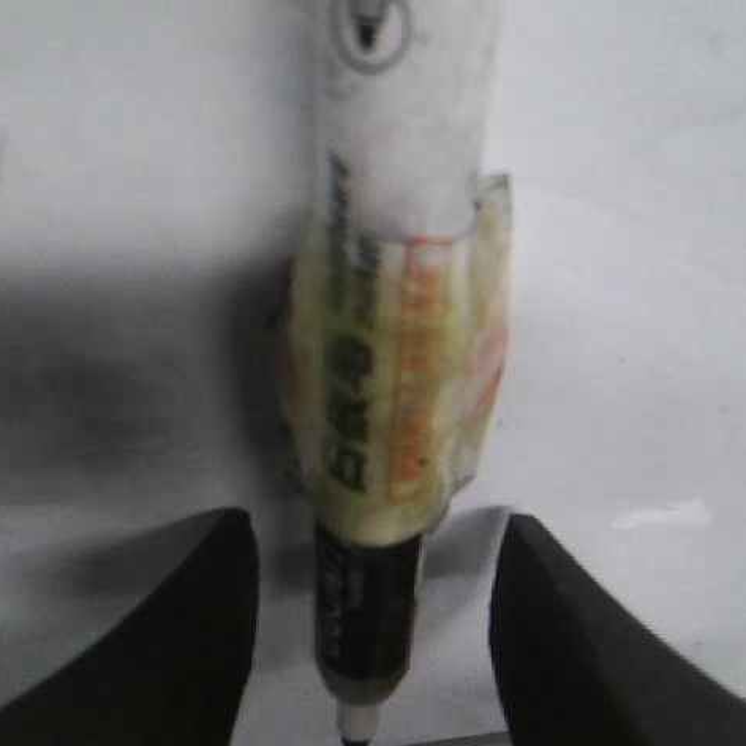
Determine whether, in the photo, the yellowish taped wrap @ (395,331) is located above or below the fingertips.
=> above
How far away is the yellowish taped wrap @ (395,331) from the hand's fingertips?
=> 5.2 cm
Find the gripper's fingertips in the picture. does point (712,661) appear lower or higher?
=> lower
